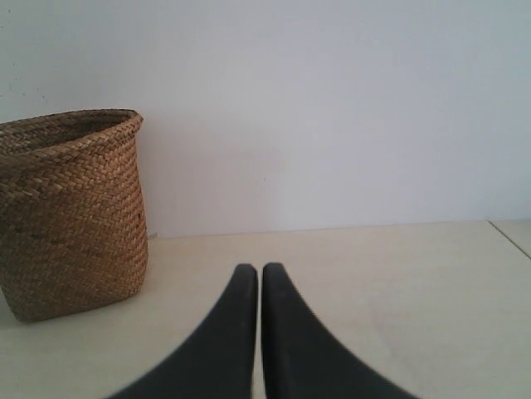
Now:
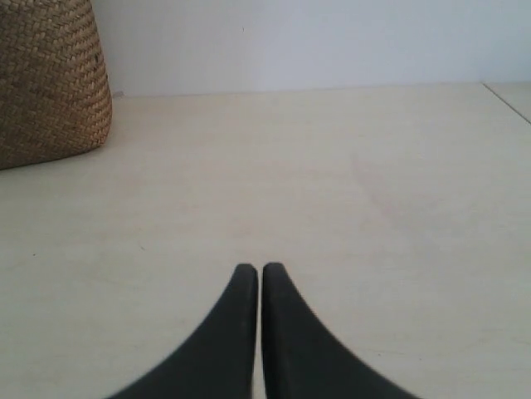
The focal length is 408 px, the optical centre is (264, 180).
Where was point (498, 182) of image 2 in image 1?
[512, 331]
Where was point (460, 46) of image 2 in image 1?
[461, 188]
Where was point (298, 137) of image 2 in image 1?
[318, 280]
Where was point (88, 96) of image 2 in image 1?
[130, 250]
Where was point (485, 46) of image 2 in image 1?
[485, 188]
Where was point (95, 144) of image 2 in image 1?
[132, 293]
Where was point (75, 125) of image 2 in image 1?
[116, 277]
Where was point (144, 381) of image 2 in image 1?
on the gripper
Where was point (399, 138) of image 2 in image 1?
[413, 281]
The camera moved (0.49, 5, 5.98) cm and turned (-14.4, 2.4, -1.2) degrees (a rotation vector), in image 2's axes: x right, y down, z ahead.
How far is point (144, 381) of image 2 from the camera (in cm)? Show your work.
Same point in image 1: it moves with the camera, so can't triangulate
Depth ≈ 6.2 cm
